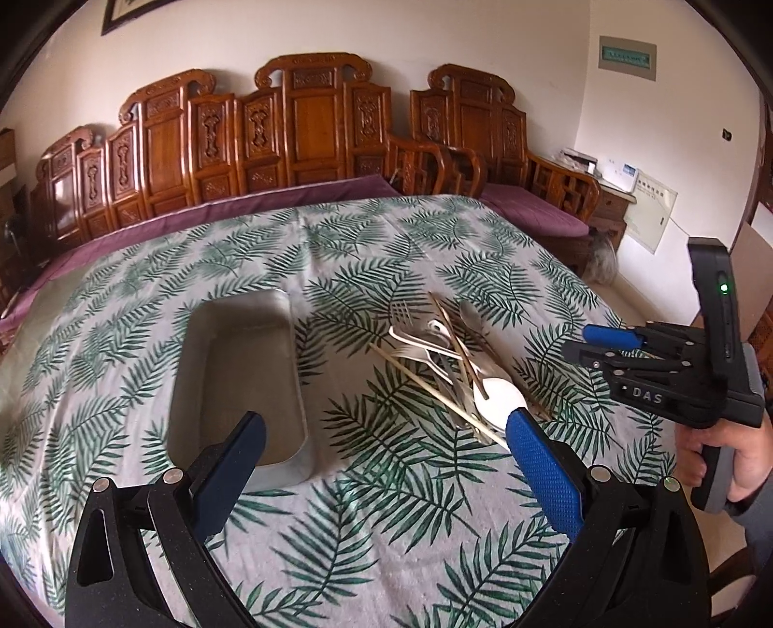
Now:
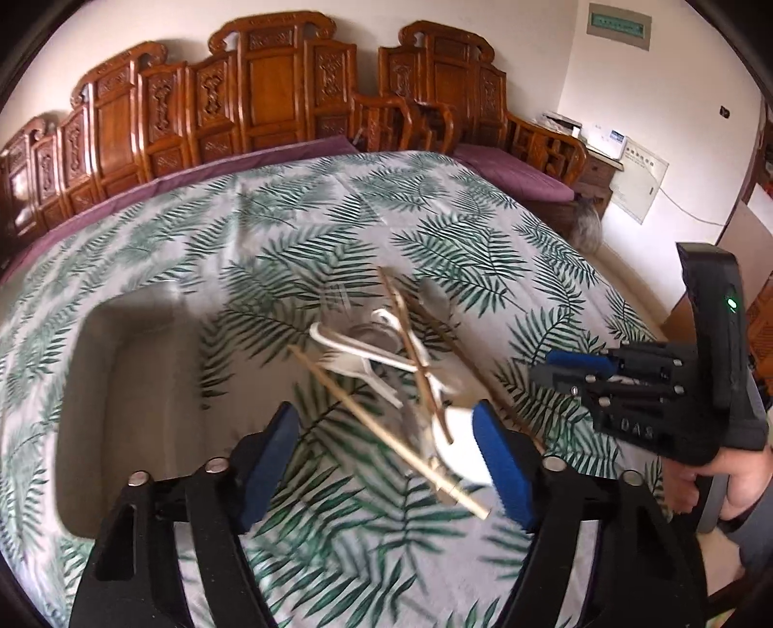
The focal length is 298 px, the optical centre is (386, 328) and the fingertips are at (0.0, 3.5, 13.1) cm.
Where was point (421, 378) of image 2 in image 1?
[465, 363]
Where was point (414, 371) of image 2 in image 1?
[460, 359]
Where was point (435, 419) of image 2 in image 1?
[475, 389]
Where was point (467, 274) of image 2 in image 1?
[493, 299]
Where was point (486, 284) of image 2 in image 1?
[508, 306]
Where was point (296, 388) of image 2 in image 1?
[376, 371]
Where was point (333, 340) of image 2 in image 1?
[403, 338]
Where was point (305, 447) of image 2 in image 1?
[385, 408]
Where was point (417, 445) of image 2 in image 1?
[463, 407]
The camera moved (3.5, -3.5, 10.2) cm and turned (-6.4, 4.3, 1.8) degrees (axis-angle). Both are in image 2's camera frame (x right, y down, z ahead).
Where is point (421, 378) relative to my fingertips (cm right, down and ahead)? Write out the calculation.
Same point in image 1: (465, 363)
Lens distortion: small
Corrected for the turn = (465, 363) rotated by (6.4, -4.3, -1.8) degrees = (442, 327)
Shift in y = 327 - 378 = -51 px
Pixels from centre = 327 - 328 = -1 px
Depth = (focal length * move down - pixels from centre * move ahead) / shift = (298 * (-3.5) - (-1) * 10.2) / (-51) = (-1043 - (-10.2)) / (-51) = -1032.8 / (-51) = 20.3 cm
Right of the camera = (x - centre x) * depth / focal length = (421 - 386) * 20.3 / 298 = 2.4 cm
Down from the camera = (y - centre y) * depth / focal length = (378 - 328) * 20.3 / 298 = 3.4 cm
From the fingertips = (right, down, depth) - fingertips = (2.4, 3.4, 20.3) - (0.0, 3.5, 13.1) = (2.4, -0.1, 7.2) cm
Between the fingers? no
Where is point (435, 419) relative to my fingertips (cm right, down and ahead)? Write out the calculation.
Same point in image 1: (475, 389)
Lens distortion: small
Corrected for the turn = (475, 389) rotated by (6.4, -4.3, -1.8) degrees = (451, 352)
Shift in y = 352 - 419 = -67 px
Pixels from centre = 352 - 328 = 24 px
Depth = (focal length * move down - pixels from centre * move ahead) / shift = (298 * (-3.5) - 24 * 10.2) / (-67) = (-1043 - 244.8) / (-67) = -1287.8 / (-67) = 19.2 cm
Right of the camera ~ 3.3 cm
Down from the camera ~ 6.1 cm
From the fingertips = (right, down, depth) - fingertips = (3.3, 6.1, 19.2) - (0.0, 3.5, 13.1) = (3.3, 2.6, 6.1) cm
Between the fingers? no
